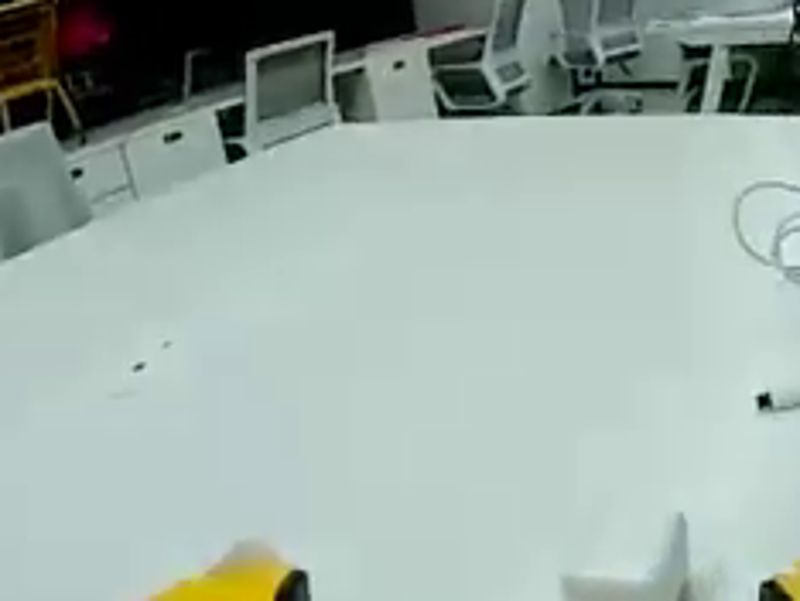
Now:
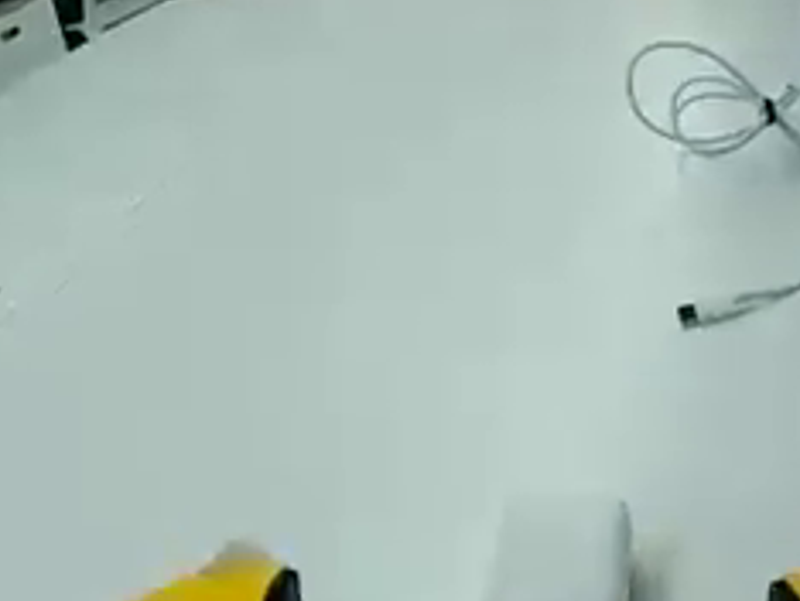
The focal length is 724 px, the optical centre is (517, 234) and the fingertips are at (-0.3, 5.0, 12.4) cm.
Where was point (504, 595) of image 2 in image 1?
[577, 568]
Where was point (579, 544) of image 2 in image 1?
[641, 533]
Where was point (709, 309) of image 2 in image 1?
[783, 397]
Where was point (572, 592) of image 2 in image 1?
[632, 566]
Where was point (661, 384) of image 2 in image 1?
[735, 455]
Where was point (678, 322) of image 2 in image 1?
[755, 408]
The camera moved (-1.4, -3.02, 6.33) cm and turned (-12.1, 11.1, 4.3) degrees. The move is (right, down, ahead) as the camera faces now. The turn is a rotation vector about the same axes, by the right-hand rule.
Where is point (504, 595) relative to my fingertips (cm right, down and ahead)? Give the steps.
In image 1: (577, 568)
Lens distortion: noticeable, but triangulation still works here
With the camera's turn undone = (577, 568) rotated by (12.1, -11.1, -4.3) degrees = (454, 397)
Parallax in y = 397 − 595 = -198 px
Pixels from centre = 397 − 234 = 163 px
Depth = (focal length × move down − pixels from centre × move ahead) / parallax = (724 × (-3.02) − 163 × 6.33) / (-198) = (-2186.48 − 1031.79) / (-198) = -3218.27 / (-198) = 16.3 cm
Right of the camera ≈ -0.3 cm
Down from the camera ≈ 8.9 cm
From the fingertips = (right, down, depth) − fingertips = (-0.3, 8.9, 16.3) − (-0.3, 5.0, 12.4) = (0.0, 3.9, 3.9) cm
Between the fingers? no
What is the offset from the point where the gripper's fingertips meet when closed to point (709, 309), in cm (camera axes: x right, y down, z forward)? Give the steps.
In image 1: (783, 397)
Lens distortion: too large to triangulate
Estimated depth ≈ 28.6 cm
Right of the camera ≈ 7.8 cm
Down from the camera ≈ 3.0 cm
From the fingertips = (right, down, depth) − fingertips = (7.8, 3.0, 28.6) − (-0.3, 5.0, 12.4) = (8.1, -2.0, 16.2) cm
Between the fingers? no
